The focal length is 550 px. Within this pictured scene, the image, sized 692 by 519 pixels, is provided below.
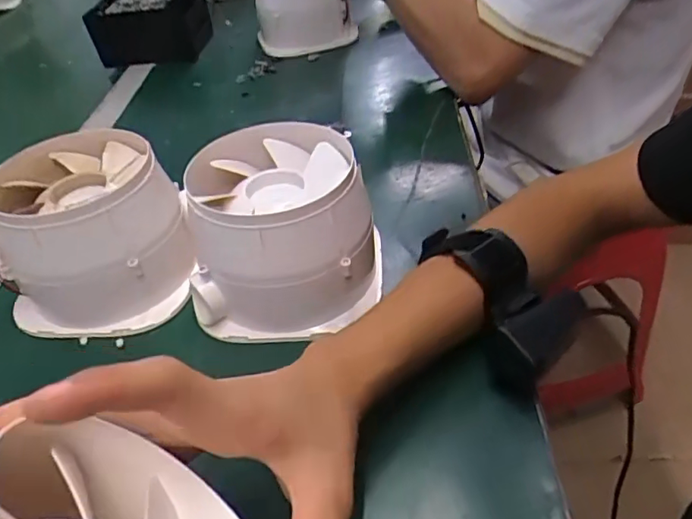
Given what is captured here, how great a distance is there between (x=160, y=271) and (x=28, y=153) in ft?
0.452

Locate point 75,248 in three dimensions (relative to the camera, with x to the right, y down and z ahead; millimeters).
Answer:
(-175, -7, 355)

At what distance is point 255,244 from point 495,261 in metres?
0.145

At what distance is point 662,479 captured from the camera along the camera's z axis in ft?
3.368

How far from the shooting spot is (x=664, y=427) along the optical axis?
3.439 ft

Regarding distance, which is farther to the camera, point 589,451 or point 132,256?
point 589,451

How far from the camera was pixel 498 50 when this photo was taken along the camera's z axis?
0.538 metres

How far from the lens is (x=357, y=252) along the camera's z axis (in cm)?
36.5

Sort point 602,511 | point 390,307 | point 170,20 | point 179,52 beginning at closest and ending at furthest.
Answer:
1. point 390,307
2. point 170,20
3. point 179,52
4. point 602,511

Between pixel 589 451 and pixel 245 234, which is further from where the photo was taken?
pixel 589 451

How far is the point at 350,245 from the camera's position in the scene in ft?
1.184

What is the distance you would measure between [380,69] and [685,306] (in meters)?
0.783

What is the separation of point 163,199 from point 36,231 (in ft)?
0.278

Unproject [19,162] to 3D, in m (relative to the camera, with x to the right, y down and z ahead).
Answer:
(-0.241, -0.071, 0.405)

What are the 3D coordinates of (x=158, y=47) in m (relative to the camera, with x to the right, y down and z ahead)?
(-0.267, -0.302, 0.784)

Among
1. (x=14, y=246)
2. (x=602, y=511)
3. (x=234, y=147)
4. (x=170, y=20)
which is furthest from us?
(x=602, y=511)

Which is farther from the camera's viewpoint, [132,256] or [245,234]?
[132,256]

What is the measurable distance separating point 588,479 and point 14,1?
4.572 feet

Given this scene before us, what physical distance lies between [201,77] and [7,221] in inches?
15.49

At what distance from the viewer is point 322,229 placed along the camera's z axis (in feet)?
1.119

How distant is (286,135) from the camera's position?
0.407 metres

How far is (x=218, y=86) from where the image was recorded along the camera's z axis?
2.300 feet

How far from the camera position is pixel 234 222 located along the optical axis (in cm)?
33.0
